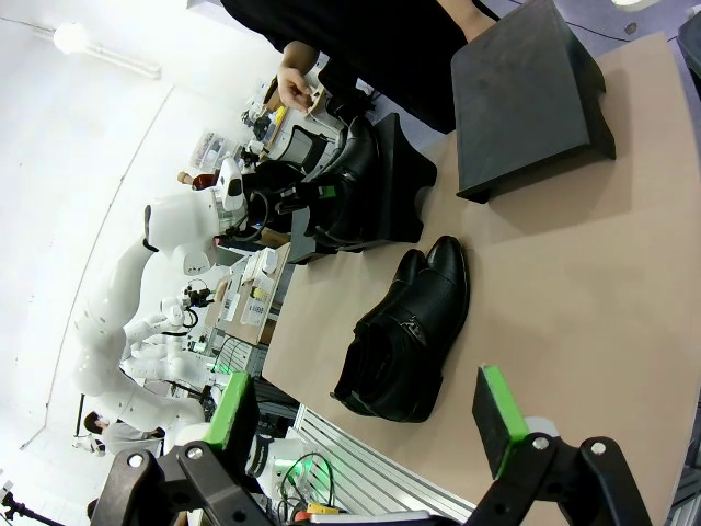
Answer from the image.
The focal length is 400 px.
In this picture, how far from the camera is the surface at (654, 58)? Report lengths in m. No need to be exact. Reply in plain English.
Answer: Judging by eye, the surface at (654, 58) is 0.3 m from the camera.
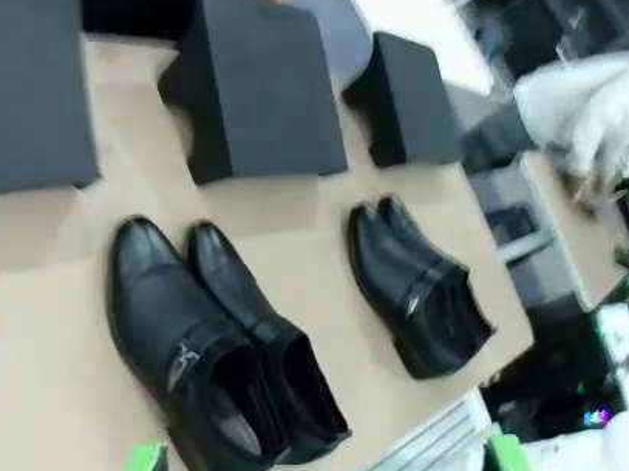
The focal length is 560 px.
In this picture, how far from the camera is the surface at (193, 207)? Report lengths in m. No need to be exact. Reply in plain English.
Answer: Judging by eye, the surface at (193, 207) is 0.6 m from the camera.
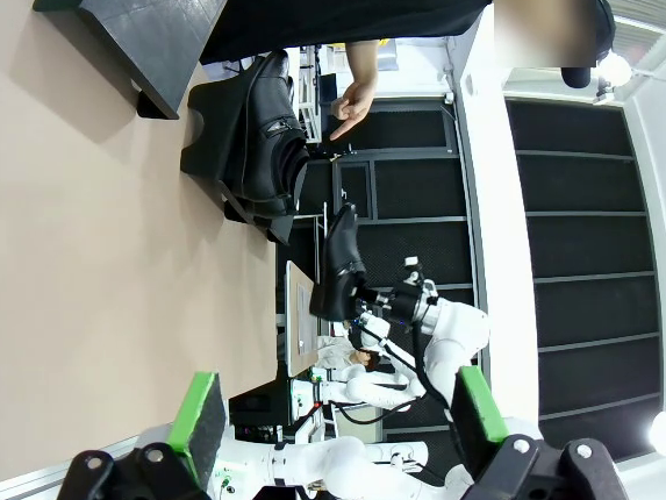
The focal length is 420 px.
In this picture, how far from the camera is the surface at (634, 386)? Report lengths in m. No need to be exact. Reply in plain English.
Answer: Judging by eye, the surface at (634, 386) is 3.7 m from the camera.
